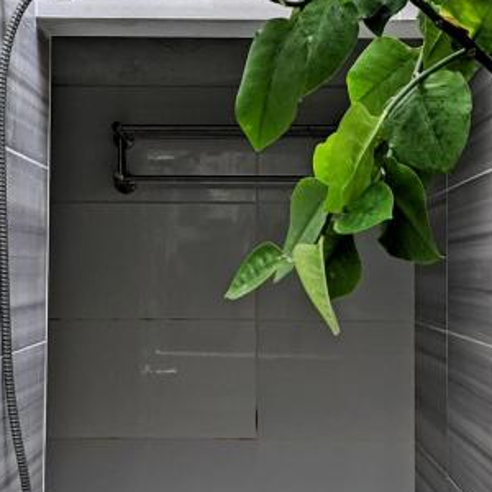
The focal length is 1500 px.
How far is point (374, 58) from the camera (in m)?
1.44
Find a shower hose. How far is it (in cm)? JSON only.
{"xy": [5, 273], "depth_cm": 252.0}
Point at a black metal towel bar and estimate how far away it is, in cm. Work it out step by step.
Pixel: (197, 133)
Edge pixels: (117, 156), (332, 130)
Size in the image = sqrt((332 - 117)^2 + (156 - 130)^2) = 217 px
Actual size: about 50.8 cm
Distance = focal length * actual size / size in the image = 1500 * 50.8 / 217 = 351.2 cm
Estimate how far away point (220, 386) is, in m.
3.57
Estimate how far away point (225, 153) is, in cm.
361.5
